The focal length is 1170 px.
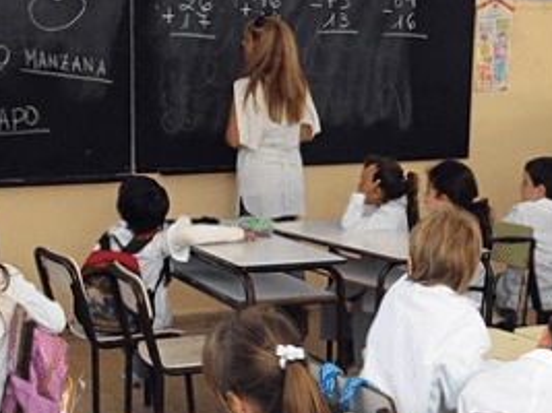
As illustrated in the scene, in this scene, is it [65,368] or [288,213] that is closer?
[65,368]

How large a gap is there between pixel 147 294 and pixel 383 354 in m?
1.21

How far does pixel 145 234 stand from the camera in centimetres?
415

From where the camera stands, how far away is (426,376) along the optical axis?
2752 mm

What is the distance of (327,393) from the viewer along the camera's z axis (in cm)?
254

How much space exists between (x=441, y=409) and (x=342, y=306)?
157cm

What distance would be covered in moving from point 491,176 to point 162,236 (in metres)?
2.88

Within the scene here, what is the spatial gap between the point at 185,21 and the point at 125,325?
7.33 ft

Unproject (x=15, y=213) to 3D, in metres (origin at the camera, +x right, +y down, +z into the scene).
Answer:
(-1.22, 0.03, 5.41)

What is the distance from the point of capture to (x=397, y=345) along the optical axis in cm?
284

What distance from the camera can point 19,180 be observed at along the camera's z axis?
17.7ft

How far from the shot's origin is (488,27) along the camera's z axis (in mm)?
6426

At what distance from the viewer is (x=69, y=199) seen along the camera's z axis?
5519 mm

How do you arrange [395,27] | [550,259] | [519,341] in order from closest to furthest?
[519,341], [550,259], [395,27]

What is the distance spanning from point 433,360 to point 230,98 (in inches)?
128

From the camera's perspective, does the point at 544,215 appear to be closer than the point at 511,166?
Yes

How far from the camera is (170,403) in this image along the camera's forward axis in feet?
14.6

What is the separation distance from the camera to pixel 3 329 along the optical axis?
119 inches

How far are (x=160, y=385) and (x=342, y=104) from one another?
270cm

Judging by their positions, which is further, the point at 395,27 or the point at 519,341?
the point at 395,27

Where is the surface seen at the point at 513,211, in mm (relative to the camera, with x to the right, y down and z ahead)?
(987, 23, 4882)

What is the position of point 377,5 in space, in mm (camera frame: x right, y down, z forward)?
(519, -1034, 6069)

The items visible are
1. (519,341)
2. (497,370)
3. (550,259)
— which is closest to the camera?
(497,370)
